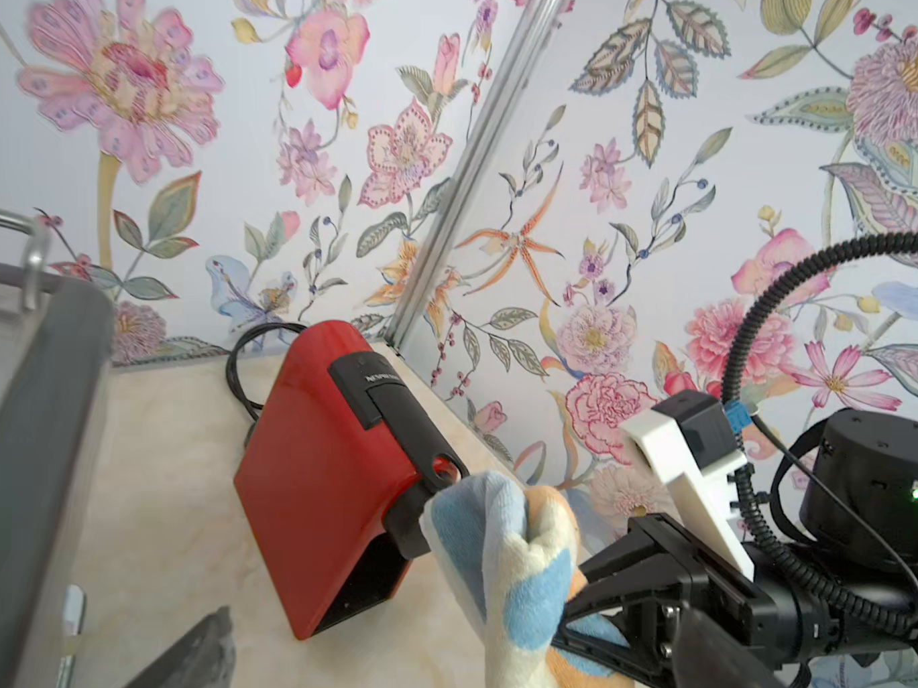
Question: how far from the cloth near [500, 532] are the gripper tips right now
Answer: The fingertips are 11 centimetres from the cloth.

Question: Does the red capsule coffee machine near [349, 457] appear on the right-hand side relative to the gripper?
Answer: No.

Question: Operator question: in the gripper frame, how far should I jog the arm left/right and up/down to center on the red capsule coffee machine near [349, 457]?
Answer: The gripper should go 8 centimetres left and 11 centimetres down.

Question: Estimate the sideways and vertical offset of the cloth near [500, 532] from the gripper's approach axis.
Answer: The in-plane displacement from the gripper axis to the cloth near [500, 532] amounts to 2 centimetres right and 6 centimetres down.

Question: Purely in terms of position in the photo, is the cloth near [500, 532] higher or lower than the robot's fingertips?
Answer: In the photo, the cloth near [500, 532] appears higher than the robot's fingertips.

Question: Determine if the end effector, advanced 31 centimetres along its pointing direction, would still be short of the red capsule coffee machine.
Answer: No.

